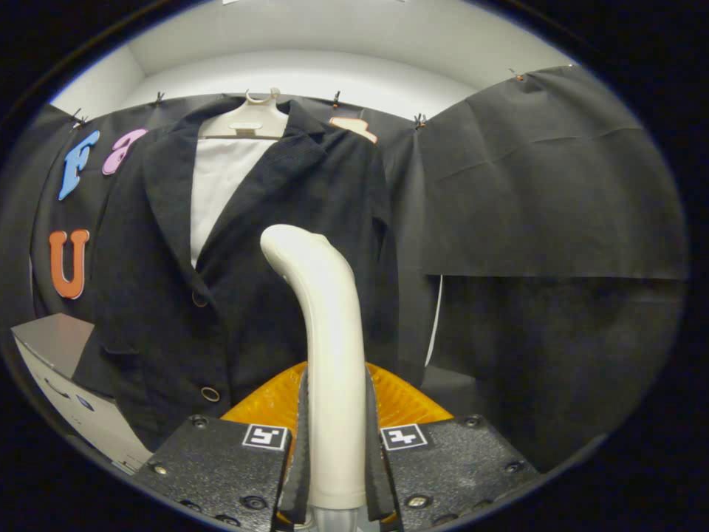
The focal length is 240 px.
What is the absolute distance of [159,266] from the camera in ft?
0.583

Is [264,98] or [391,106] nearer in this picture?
[264,98]

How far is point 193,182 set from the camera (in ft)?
0.681

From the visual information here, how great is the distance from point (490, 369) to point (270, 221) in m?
0.741

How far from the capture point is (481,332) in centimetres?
62.8

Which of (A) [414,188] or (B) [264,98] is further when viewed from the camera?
(A) [414,188]

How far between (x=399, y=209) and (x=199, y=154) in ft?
2.464

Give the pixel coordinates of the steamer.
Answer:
[326,347]

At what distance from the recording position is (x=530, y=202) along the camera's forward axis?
16.88 inches

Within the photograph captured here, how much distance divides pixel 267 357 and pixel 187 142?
0.305m

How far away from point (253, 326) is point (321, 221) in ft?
0.475

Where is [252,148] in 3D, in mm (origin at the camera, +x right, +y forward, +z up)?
(-120, 233, 162)

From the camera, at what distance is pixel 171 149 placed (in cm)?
18.1

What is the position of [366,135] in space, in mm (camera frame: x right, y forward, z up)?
(56, 799, 585)

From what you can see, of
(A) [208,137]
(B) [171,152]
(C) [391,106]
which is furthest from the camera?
(C) [391,106]

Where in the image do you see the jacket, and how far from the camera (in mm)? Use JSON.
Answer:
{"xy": [246, 295], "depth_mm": 215}

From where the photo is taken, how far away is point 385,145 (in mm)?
845

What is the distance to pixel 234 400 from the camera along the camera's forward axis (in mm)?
186

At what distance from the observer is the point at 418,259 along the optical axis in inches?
33.10

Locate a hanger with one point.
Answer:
(248, 118)
